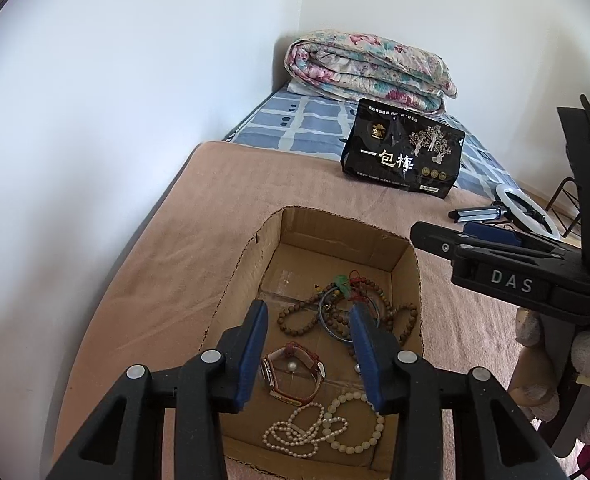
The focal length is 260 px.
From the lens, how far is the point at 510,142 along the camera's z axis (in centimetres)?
125.5

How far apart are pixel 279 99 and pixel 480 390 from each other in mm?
1014

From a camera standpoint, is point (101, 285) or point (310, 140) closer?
point (101, 285)

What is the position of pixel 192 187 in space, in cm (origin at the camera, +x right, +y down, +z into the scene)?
(-17.2, -8.8, 40.2)

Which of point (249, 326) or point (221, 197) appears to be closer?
point (249, 326)

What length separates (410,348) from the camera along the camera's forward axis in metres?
0.204

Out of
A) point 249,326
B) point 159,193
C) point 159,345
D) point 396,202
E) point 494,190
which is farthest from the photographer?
point 494,190

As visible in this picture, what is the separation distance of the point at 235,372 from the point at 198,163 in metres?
0.440

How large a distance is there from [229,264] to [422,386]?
273 mm

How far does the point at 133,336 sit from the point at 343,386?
223mm

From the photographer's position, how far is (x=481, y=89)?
109.3cm

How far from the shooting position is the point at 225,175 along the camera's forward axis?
1.411 feet

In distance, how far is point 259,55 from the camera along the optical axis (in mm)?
683

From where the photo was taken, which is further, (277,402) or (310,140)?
(310,140)

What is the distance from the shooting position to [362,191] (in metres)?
0.450

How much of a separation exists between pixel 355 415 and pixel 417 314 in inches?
4.41

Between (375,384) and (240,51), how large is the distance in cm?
73.9

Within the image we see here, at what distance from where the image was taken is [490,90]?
1.074 metres

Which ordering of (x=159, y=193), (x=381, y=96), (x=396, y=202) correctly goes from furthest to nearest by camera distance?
(x=381, y=96) > (x=396, y=202) > (x=159, y=193)

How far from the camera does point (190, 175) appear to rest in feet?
1.375

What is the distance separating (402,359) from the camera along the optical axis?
0.242 feet

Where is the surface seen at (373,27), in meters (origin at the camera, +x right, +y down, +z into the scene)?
(0.418, -1.189, 1.019)

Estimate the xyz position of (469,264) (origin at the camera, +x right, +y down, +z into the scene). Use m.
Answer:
(0.083, 0.012, 0.102)
